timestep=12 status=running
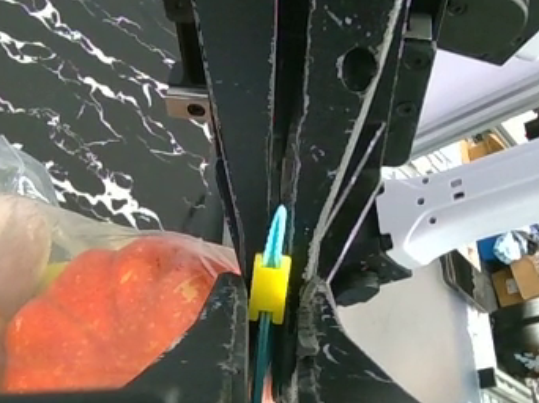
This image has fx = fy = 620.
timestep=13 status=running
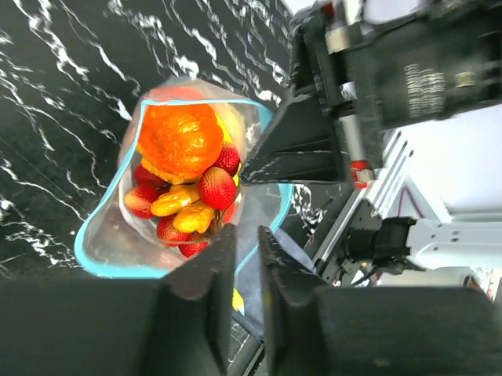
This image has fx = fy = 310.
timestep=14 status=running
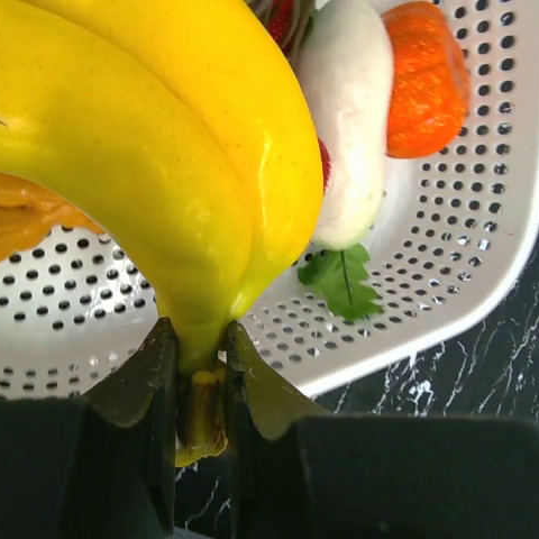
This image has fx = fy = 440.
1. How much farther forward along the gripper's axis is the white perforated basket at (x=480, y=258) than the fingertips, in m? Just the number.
0.100
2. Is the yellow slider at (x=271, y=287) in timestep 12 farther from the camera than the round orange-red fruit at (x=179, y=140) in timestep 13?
No.
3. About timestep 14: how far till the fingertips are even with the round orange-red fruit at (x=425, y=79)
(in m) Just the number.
0.138
